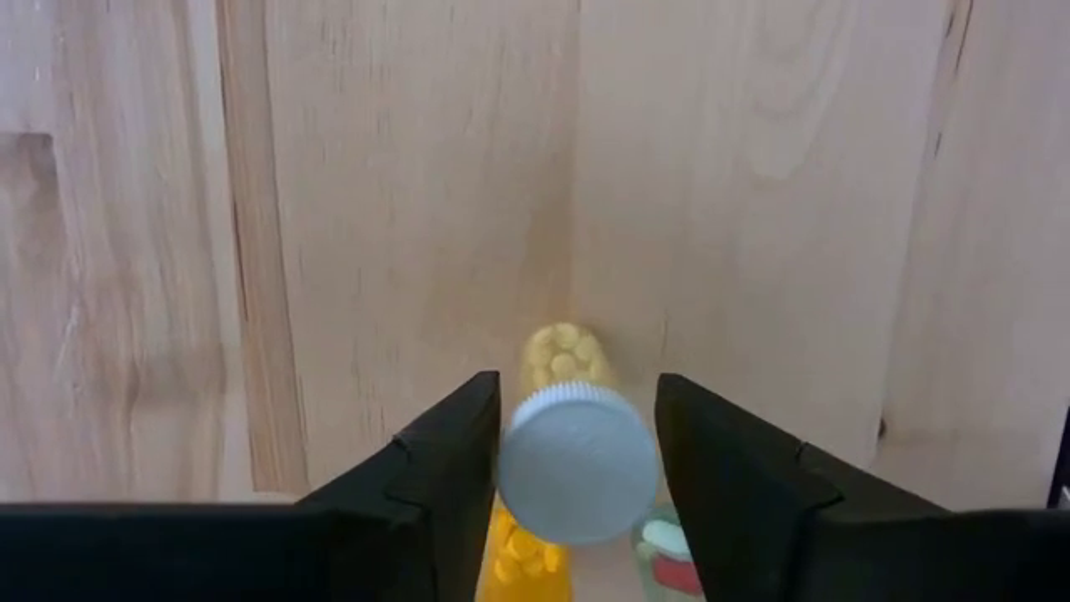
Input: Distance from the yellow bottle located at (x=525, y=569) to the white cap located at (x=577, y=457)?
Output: 4.8 centimetres
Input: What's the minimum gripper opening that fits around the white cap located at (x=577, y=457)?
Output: 2.6 centimetres
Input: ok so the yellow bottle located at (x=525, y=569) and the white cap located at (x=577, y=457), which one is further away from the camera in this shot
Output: the yellow bottle
